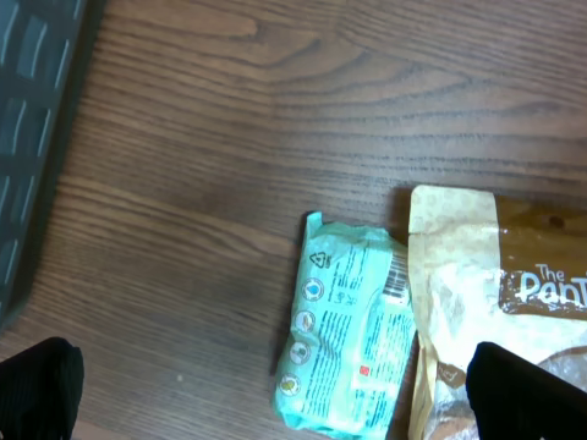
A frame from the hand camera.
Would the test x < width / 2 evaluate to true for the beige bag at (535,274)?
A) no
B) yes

A

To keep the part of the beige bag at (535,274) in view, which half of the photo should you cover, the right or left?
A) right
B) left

B

